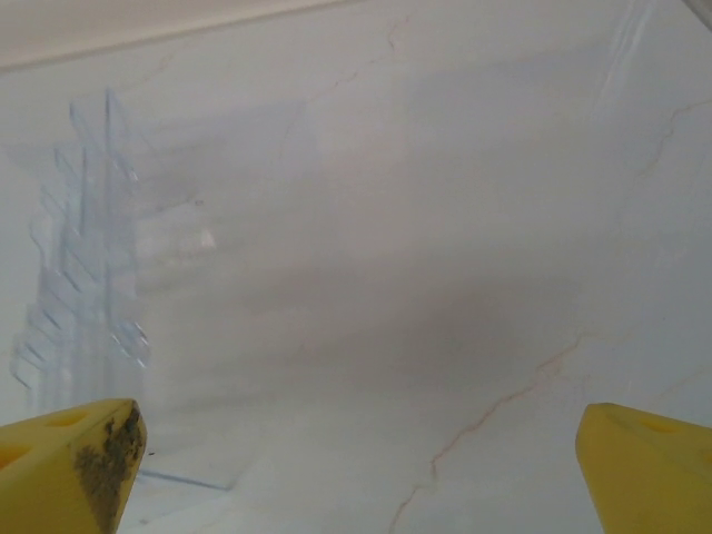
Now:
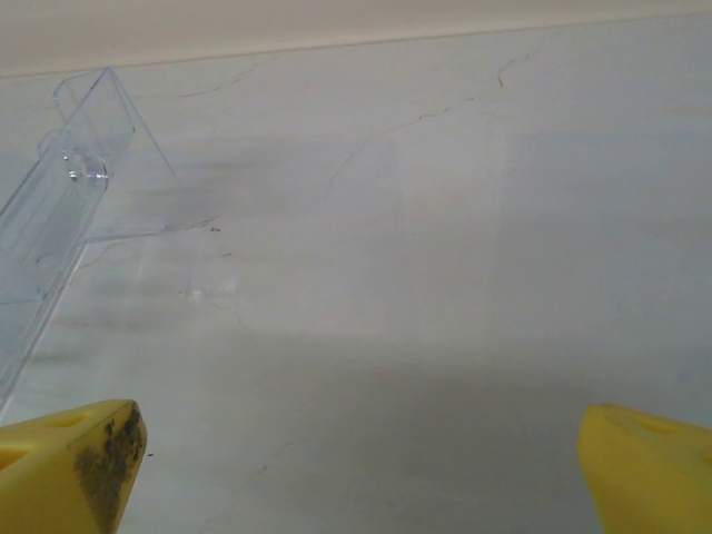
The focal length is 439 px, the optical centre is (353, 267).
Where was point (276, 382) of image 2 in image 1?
[289, 296]
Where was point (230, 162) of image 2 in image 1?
[187, 145]
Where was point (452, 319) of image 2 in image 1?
[396, 229]
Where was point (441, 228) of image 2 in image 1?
[374, 169]
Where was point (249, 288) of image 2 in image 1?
[244, 240]
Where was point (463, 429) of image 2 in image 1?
[419, 293]
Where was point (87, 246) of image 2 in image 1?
[86, 237]
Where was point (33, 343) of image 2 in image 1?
[80, 319]
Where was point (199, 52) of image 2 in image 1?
[107, 41]
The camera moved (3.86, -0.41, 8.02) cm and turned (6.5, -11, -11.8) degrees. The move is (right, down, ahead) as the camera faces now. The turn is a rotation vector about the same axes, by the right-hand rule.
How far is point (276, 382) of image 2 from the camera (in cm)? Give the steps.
In image 1: (289, 296)
Lens distortion: small
Corrected for the turn = (289, 296) rotated by (-6.5, 11, 11.8) degrees = (363, 341)
Shift in x = 363 - 276 = 87 px
Pixels from centre = 363 - 353 = 10 px
Depth = (focal length * move right - pixels from centre * move ahead) / shift = (439 * 3.86 - 10 * 8.02) / 87 = (1694.54 - 80.2) / 87 = 1614.34 / 87 = 18.6 cm
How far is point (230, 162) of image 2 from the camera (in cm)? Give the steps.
In image 1: (187, 145)
Lens distortion: small
Corrected for the turn = (187, 145) rotated by (-6.5, 11, 11.8) degrees = (301, 181)
Shift in x = 301 - 230 = 71 px
Pixels from centre = 301 - 353 = -52 px
Depth = (focal length * move right - pixels from centre * move ahead) / shift = (439 * 3.86 - (-52) * 8.02) / 71 = (1694.54 - (-417.04)) / 71 = 2111.58 / 71 = 29.7 cm
